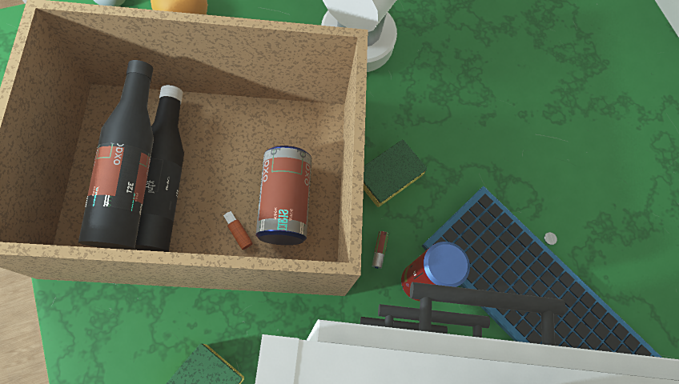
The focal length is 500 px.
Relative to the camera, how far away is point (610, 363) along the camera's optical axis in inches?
10.57

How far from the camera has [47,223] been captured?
0.64 m

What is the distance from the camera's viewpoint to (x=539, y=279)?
26.86 inches

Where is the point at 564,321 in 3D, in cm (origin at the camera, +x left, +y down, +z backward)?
(-30.3, 17.4, -66.5)

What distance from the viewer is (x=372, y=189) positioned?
691 mm

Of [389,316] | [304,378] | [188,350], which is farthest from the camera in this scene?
[188,350]

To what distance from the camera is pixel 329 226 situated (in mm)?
693

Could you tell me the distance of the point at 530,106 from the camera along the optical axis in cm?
78.7

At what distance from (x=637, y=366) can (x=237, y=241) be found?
49.6 cm

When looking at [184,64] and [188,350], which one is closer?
[188,350]

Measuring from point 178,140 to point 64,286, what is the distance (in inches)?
9.34

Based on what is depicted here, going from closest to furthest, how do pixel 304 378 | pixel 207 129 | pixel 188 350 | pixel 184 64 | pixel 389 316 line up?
pixel 304 378, pixel 389 316, pixel 188 350, pixel 184 64, pixel 207 129

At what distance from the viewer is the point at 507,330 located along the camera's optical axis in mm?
658

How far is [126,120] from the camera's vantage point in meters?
0.58

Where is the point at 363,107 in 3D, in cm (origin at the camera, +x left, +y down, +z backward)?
(-2.7, -9.7, -56.9)

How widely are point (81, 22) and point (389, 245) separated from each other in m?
0.48

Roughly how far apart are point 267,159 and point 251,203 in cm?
7.4

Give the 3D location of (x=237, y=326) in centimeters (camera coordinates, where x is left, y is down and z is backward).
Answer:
(13.2, 17.4, -64.2)

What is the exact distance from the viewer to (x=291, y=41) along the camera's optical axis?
2.011 feet

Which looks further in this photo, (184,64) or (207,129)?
(207,129)

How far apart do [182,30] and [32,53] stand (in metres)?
0.17

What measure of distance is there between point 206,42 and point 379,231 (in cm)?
33.6
